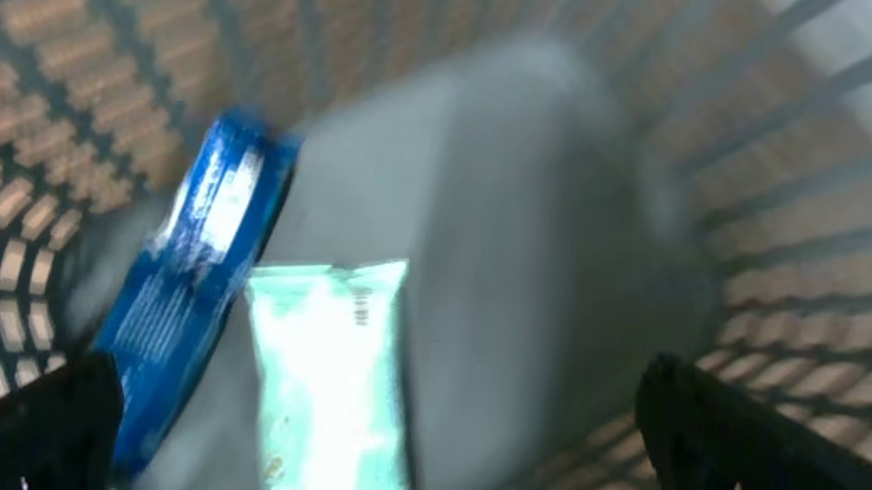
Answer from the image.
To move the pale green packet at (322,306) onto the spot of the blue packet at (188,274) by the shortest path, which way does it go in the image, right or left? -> left
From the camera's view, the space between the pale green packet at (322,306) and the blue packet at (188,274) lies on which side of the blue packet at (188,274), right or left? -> right
